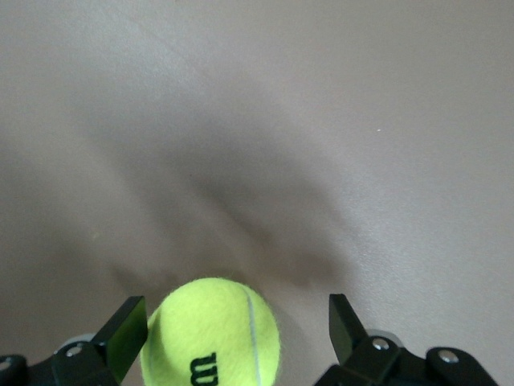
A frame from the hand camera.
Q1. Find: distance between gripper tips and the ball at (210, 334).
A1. Around 3.6 centimeters

